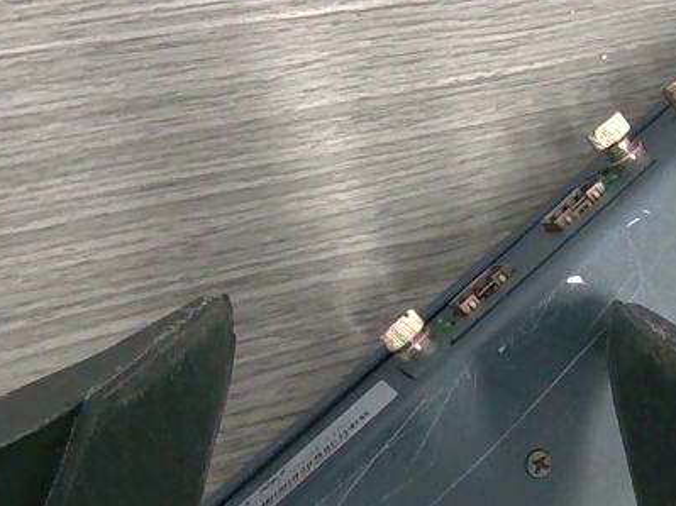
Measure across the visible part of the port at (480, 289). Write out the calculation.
Actual size ≈ 1.6 cm
Opposite edges: (456, 311), (507, 266)
Size in pixels = √((507 - 456)² + (311 - 266)²) = 68 px
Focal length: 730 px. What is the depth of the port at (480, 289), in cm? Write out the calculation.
Depth = focal length · actual size / size in pixels = 730 · 1.6 / 68 = 17.2 cm
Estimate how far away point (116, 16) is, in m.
0.174
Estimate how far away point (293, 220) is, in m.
0.181
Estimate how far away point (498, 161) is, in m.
0.194
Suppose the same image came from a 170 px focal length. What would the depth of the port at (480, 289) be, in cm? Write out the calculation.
Depth = focal length · actual size / size in pixels = 170 · 1.6 / 68 = 4.0 cm
